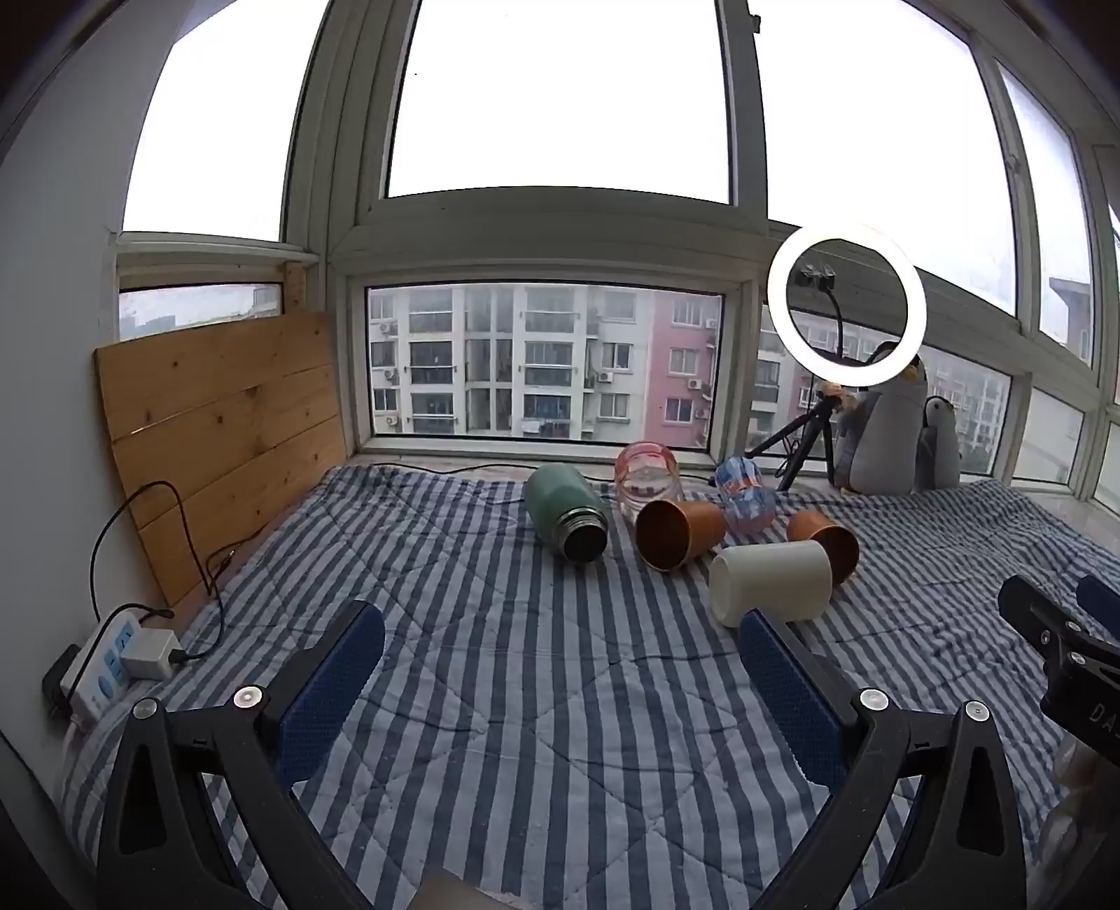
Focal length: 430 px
**Question:** Judging by the image, how wide do you think the green flask is? In m, please.
**Answer:** 0.077

**Question:** Which one is closer to the lens, the striped bedspread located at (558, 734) or the copper cup located at (666, 532), in this image?
**Answer:** striped bedspread

**Question:** How far back from the lens is the green flask? In m, please.
**Answer:** 0.430

